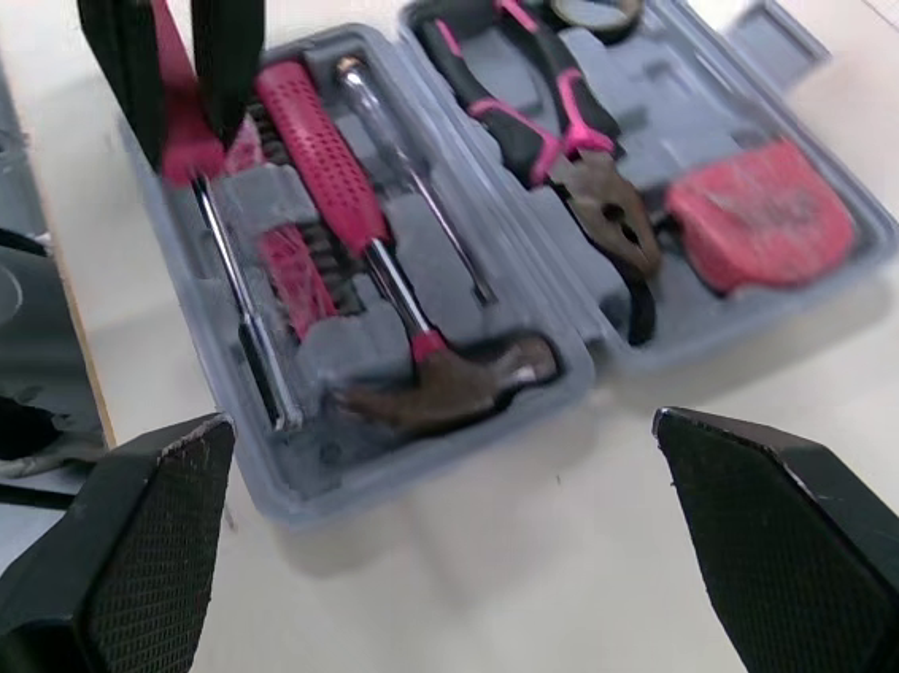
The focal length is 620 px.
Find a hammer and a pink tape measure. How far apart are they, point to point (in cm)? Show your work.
Hammer: pixel (440, 381), depth ≈ 20.6 cm
Pink tape measure: pixel (764, 213), depth ≈ 22.1 cm
Difference across the image ≈ 13.3 cm
Depth difference = 22.1 − 20.6 = 1.5 cm
Distance = √(difference across the image² + depth difference²) = √(13.3² + 1.5²) = 13.4 cm
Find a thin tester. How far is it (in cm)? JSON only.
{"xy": [415, 175], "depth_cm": 25.0}
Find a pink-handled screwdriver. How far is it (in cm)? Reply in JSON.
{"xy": [312, 137], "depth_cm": 25.3}
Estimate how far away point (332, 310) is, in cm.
22.2
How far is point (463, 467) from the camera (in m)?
0.208
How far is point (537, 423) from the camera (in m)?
0.200
